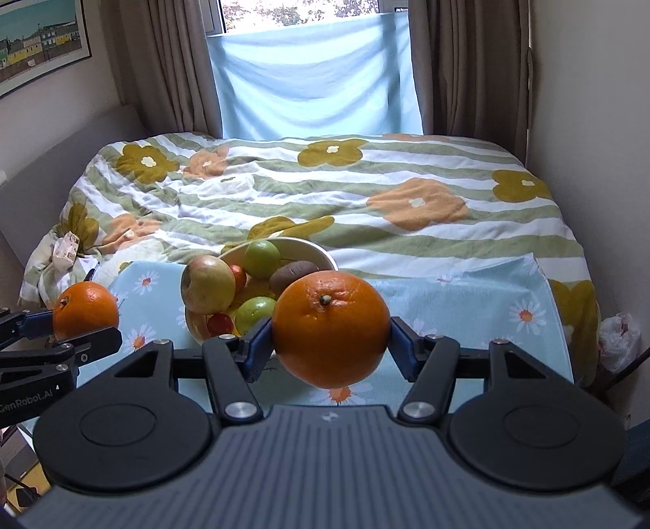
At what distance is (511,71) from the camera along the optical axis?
39.24 inches

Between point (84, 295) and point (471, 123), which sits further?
point (471, 123)

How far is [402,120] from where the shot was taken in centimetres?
147.0

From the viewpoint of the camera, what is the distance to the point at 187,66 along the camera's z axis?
127.4 centimetres

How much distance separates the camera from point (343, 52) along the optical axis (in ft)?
4.221

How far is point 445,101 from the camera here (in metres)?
1.245

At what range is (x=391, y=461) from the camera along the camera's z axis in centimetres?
4.2

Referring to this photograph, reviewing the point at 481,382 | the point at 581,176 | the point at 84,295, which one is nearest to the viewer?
the point at 84,295

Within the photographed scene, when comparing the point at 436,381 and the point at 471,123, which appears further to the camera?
the point at 471,123

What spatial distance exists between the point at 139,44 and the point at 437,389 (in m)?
1.913

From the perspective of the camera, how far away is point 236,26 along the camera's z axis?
1276mm

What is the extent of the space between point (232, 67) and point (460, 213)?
1424mm

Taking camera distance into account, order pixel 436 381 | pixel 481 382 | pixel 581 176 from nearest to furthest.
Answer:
pixel 436 381 < pixel 481 382 < pixel 581 176

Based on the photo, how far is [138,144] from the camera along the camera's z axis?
3.974 ft

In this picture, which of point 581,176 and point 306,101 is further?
point 306,101

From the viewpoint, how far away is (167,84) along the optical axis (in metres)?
1.323

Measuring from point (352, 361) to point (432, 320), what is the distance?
250 mm

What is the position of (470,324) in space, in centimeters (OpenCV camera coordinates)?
(16.5, 8.7, 31.8)

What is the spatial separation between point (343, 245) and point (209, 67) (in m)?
1.343

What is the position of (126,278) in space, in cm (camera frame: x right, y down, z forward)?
(-36.4, 5.2, 45.7)

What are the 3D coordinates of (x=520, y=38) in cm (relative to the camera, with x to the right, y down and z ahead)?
(82.7, -91.0, 86.1)

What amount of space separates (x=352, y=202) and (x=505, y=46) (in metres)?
1.041

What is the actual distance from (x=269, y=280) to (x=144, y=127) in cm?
171.8
